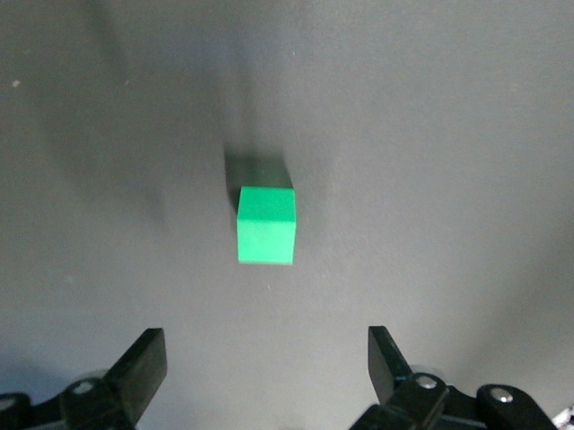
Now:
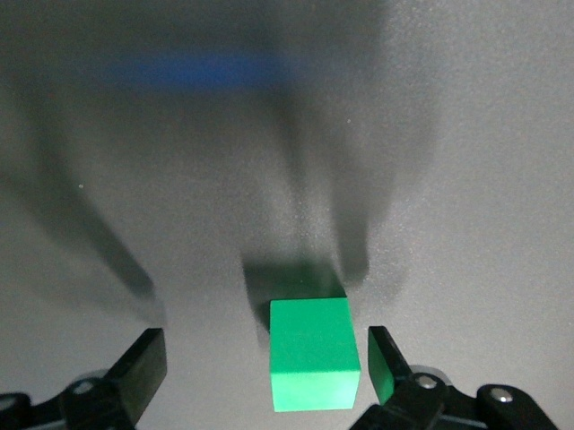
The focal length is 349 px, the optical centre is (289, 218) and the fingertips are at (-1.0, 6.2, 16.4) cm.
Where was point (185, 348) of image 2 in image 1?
[177, 224]
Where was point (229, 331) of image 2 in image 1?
[210, 211]
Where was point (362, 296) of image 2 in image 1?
[304, 189]
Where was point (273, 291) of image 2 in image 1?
[242, 178]
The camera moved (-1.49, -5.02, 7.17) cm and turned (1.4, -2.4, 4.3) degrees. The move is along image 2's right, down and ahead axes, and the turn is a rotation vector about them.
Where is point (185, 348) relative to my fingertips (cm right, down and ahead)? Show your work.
Same point in image 1: (177, 224)
Lens distortion: small
Without the rotation = (177, 224) rotated by (-1.4, 2.4, -4.3) degrees = (194, 240)
Shift in y = 240 - 348 = -108 px
Pixels from centre = 240 - 218 = 22 px
Depth = (focal length · move down - pixels from centre · move ahead) / shift = (349 · (-5.02) - 22 · 7.17) / (-108) = (-1751.98 - 157.74) / (-108) = -1909.72 / (-108) = 17.7 cm
Right of the camera = (x - centre x) · depth / focal length = (185 - 289) · 17.7 / 349 = -5.3 cm
Down from the camera = (y - centre y) · depth / focal length = (348 - 218) · 17.7 / 349 = 6.6 cm
Offset = (right, down, depth) - fingertips = (-5.3, 6.6, 17.7) - (-1.0, 6.2, 16.4) = (-4.3, 0.4, 1.3) cm
Would closing now pinch that exact spot? maybe
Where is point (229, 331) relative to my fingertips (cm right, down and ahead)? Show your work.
Same point in image 1: (210, 211)
Lens distortion: small
Without the rotation = (210, 211) rotated by (-1.4, 2.4, -4.3) degrees = (225, 225)
Shift in y = 225 - 331 = -106 px
Pixels from centre = 225 - 218 = 7 px
Depth = (focal length · move down - pixels from centre · move ahead) / shift = (349 · (-5.02) - 7 · 7.17) / (-106) = (-1751.98 - 50.19) / (-106) = -1802.17 / (-106) = 17.0 cm
Right of the camera = (x - centre x) · depth / focal length = (229 - 289) · 17.0 / 349 = -2.9 cm
Down from the camera = (y - centre y) · depth / focal length = (331 - 218) · 17.0 / 349 = 5.5 cm
Offset = (right, down, depth) - fingertips = (-2.9, 5.5, 17.0) - (-1.0, 6.2, 16.4) = (-1.9, -0.7, 0.6) cm
Would closing now pinch that exact spot? maybe
